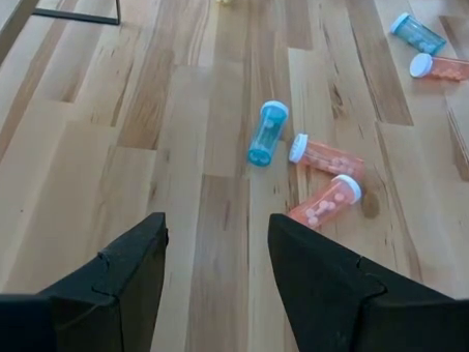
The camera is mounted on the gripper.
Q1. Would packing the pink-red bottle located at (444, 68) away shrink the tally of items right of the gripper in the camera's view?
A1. yes

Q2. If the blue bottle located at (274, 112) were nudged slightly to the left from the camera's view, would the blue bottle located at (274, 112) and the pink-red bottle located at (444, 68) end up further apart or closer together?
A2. further apart

